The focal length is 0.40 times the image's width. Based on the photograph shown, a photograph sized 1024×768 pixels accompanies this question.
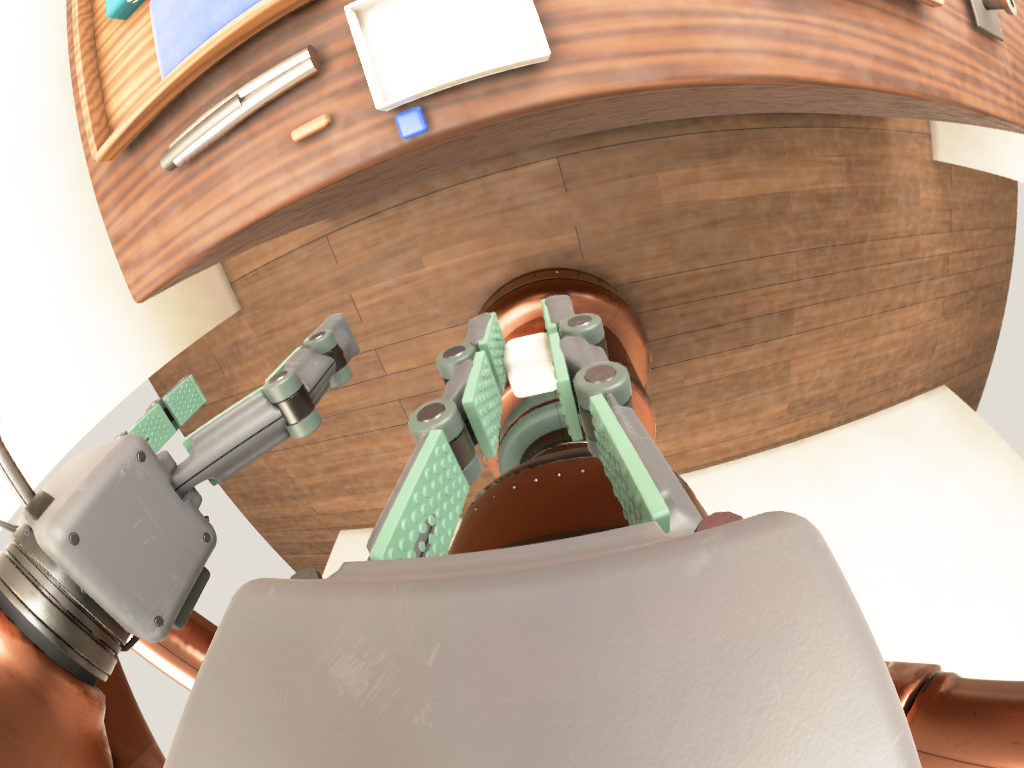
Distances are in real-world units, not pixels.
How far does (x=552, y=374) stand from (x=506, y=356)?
21 mm

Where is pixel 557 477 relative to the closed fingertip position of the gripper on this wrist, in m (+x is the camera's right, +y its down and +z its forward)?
(0.050, 0.129, 0.311)

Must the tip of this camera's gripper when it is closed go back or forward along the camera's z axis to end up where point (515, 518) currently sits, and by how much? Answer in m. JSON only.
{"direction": "forward", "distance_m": 0.257}

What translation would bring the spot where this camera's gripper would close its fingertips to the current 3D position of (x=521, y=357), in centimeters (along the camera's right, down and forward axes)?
(-0.1, 0.4, 0.1)

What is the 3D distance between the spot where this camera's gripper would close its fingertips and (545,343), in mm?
10

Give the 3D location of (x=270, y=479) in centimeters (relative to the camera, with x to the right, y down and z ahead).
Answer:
(-111.8, 44.2, 160.8)

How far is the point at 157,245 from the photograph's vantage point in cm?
37.4

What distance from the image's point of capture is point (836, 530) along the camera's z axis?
39.79 inches

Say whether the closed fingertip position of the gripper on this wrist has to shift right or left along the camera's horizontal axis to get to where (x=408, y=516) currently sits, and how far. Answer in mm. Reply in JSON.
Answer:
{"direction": "left", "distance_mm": 29}

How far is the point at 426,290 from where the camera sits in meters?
1.15

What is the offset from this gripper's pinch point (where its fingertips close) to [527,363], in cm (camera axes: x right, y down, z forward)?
(0.1, 0.7, 0.1)

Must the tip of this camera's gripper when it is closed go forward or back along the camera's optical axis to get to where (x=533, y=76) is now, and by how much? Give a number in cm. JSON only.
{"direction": "forward", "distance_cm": 13.0}

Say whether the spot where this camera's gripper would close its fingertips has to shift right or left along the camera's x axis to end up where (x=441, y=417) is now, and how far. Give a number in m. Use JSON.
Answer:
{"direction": "left", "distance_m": 0.026}

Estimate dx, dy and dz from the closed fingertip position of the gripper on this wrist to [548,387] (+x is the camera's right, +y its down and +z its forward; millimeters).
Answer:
(11, 17, 7)

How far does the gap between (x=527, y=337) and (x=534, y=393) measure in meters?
0.03

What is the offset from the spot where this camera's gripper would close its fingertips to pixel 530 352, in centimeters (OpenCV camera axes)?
(0.2, 0.2, 0.1)

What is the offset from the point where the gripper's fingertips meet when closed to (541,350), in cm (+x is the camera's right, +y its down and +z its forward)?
(0.7, 0.1, 0.0)

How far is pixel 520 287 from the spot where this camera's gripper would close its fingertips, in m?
0.85

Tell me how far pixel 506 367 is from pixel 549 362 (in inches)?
0.73

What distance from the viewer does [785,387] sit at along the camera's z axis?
1279 mm
